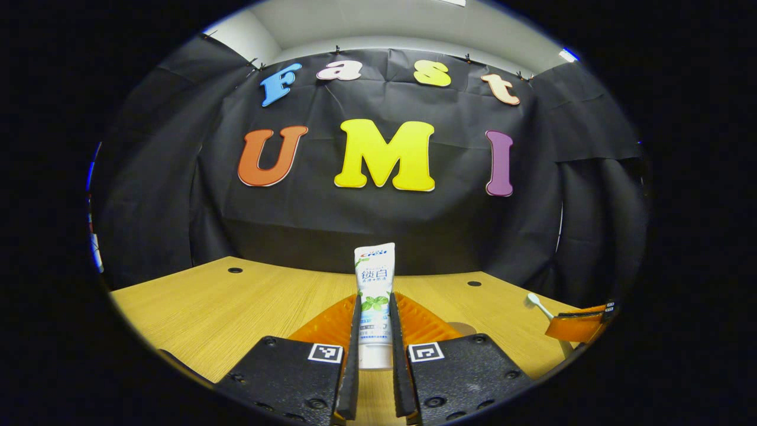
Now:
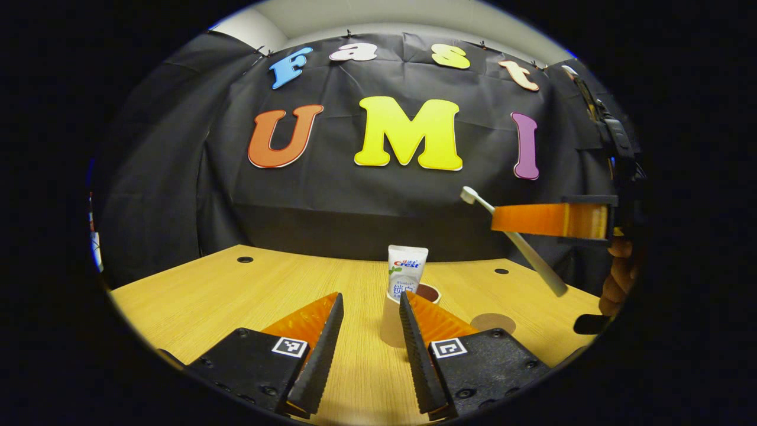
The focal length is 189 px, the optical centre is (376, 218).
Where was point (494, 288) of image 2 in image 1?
[465, 299]
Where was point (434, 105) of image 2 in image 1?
[410, 127]
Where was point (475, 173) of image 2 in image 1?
[447, 193]
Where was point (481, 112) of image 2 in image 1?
[457, 131]
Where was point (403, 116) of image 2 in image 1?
[380, 139]
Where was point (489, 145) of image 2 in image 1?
[462, 164]
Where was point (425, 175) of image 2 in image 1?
[399, 196]
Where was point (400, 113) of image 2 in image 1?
[378, 136]
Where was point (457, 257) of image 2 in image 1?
[429, 270]
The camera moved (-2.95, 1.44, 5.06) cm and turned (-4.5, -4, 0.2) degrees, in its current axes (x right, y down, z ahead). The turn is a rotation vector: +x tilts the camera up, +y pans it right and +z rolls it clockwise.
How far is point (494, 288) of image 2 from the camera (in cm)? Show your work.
In image 1: (465, 299)
Lens distortion: too large to triangulate
Estimated depth ≈ 34.5 cm
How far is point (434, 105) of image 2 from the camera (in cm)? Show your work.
In image 1: (410, 127)
Lens distortion: too large to triangulate
Estimated depth ≈ 49.0 cm
